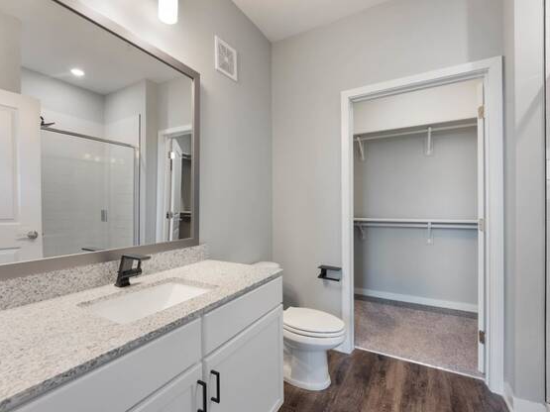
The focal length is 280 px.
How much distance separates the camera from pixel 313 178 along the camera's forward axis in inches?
93.9

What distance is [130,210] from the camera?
4.43 ft

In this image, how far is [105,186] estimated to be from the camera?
4.05 feet

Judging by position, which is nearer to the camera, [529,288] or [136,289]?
[136,289]

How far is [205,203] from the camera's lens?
1797 mm

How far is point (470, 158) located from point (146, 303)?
3.20 m

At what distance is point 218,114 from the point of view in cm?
191

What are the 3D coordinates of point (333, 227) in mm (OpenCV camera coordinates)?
(465, 172, 2299)

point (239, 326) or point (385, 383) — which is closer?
point (239, 326)

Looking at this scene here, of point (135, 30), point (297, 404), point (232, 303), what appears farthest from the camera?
point (297, 404)

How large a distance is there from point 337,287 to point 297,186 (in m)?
0.90

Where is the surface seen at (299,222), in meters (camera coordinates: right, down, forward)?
(0.21, 0.14, 2.46)

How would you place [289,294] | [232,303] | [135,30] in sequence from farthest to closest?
[289,294], [135,30], [232,303]

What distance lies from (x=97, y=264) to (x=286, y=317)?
1238 mm

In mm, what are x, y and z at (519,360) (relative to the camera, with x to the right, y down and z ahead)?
(1303, 824, 1585)

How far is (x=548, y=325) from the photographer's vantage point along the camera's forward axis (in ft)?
4.98

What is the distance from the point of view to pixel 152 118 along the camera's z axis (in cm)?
146

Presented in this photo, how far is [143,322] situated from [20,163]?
2.38 ft

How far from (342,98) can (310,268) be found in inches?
55.5

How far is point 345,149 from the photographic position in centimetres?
223

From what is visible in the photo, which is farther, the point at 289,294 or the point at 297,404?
the point at 289,294

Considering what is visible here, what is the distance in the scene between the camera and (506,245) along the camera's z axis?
174 cm

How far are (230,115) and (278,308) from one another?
1366 mm
